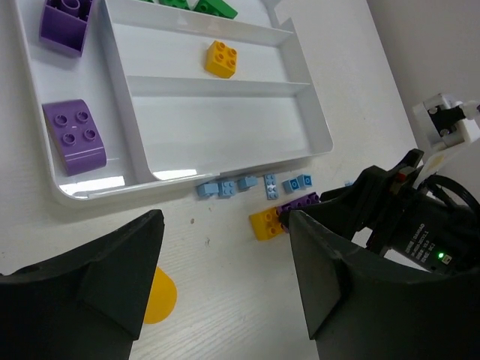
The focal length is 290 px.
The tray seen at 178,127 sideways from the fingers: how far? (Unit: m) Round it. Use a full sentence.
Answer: Seen from the wrist camera, the tray seen at 178,127 is offset from the fingertips by 0.06 m left.
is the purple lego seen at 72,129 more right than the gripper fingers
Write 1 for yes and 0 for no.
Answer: 0
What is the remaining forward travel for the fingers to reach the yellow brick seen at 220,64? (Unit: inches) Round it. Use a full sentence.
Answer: In the gripper's forward direction, the gap from the tips to the yellow brick seen at 220,64 measures 9 in.
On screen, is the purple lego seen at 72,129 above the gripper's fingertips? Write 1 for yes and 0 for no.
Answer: 1.
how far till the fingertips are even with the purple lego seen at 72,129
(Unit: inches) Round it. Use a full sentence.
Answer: Along where the gripper points, the separation between its tips and the purple lego seen at 72,129 is 4 in.
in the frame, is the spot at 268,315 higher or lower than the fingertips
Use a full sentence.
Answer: In the frame, the spot at 268,315 appears lower than the fingertips.
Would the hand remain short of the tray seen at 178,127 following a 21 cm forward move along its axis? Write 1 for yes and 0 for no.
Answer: 0
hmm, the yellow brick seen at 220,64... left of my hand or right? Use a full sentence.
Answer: Horizontally, the yellow brick seen at 220,64 is offset from the gripper to the left.
